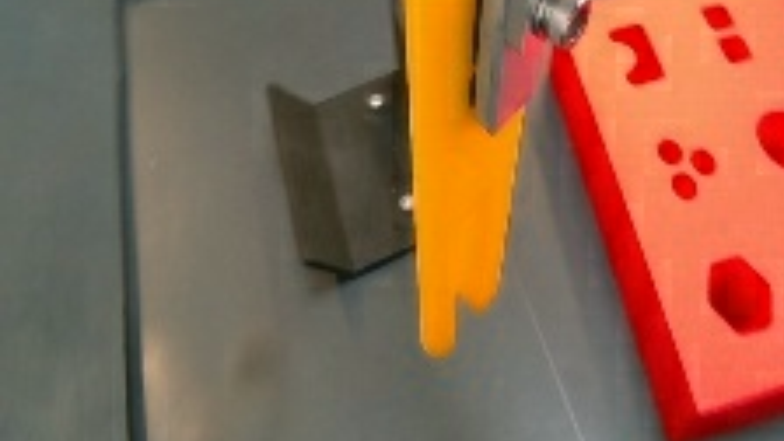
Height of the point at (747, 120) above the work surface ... 5.0 cm.
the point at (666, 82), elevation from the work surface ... 5.0 cm.
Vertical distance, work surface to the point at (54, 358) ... 3.7 cm.
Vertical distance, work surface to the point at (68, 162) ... 3.3 cm.
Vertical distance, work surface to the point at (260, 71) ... 0.0 cm.
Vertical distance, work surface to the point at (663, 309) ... 4.9 cm.
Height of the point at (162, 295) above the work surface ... 0.0 cm.
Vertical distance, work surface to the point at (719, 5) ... 5.0 cm.
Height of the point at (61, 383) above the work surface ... 3.4 cm.
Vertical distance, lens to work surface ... 32.9 cm.
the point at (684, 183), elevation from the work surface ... 4.8 cm.
